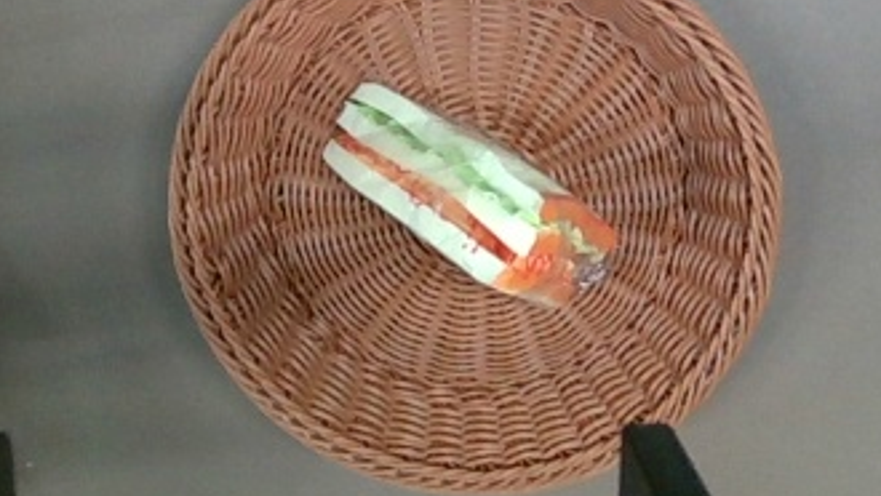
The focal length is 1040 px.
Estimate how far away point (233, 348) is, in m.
0.516
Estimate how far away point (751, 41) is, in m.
0.527
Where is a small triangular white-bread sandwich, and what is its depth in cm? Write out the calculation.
Pixel: (471, 188)
Edges: (435, 250), (503, 148)
Size in the image = sqrt((503 - 435)**2 + (250 - 148)**2) = 123 px
True size ~ 5.3 cm
Distance from the camera = focal length * true size / size in the image = 1040 * 5.3 / 123 = 44.8 cm
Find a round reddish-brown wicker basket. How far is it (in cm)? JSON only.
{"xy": [286, 329], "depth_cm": 54.5}
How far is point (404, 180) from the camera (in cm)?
47.5
